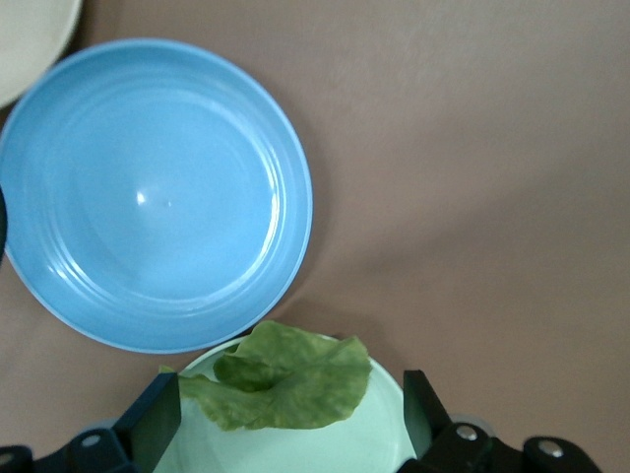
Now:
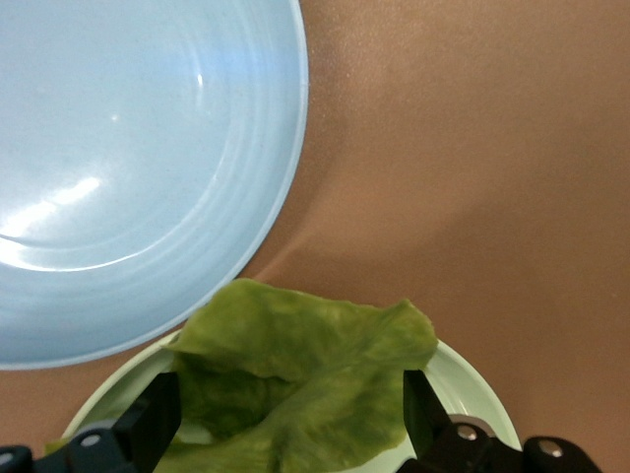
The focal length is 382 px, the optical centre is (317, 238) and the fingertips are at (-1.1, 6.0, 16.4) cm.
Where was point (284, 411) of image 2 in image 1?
[283, 386]
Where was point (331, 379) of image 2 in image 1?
[311, 372]
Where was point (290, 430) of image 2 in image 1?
[285, 398]
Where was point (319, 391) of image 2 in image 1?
[303, 378]
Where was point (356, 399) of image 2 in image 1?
[324, 387]
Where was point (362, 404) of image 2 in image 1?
[328, 391]
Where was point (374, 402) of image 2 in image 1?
[335, 391]
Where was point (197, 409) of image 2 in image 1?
[234, 379]
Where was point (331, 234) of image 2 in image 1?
[318, 291]
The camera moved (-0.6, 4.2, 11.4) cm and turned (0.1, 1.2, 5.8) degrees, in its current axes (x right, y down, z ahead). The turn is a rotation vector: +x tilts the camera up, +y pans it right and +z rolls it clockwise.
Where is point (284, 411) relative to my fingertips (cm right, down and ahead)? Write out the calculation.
In image 1: (283, 386)
Lens distortion: small, but the shift is too small to rely on once the turn is undone
Estimated depth ≈ 15.2 cm
Right of the camera = (x − centre x) × depth ÷ focal length = (284 − 317) × 15.2 ÷ 382 = -1.3 cm
Down from the camera = (y − centre y) × depth ÷ focal length = (411 − 238) × 15.2 ÷ 382 = 6.9 cm
From the fingertips = (right, down, depth) − fingertips = (-1.3, 6.9, 15.2) − (-1.1, 6.0, 16.4) = (-0.2, 0.9, -1.2) cm
Between the fingers? yes
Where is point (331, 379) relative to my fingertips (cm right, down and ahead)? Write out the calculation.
In image 1: (311, 372)
Lens distortion: small, but the shift is too small to rely on once the turn is undone
Estimated depth ≈ 15.1 cm
Right of the camera = (x − centre x) × depth ÷ focal length = (331 − 317) × 15.1 ÷ 382 = 0.6 cm
Down from the camera = (y − centre y) × depth ÷ focal length = (379 − 238) × 15.1 ÷ 382 = 5.6 cm
From the fingertips = (right, down, depth) − fingertips = (0.6, 5.6, 15.1) − (-1.1, 6.0, 16.4) = (1.7, -0.4, -1.3) cm
Between the fingers? yes
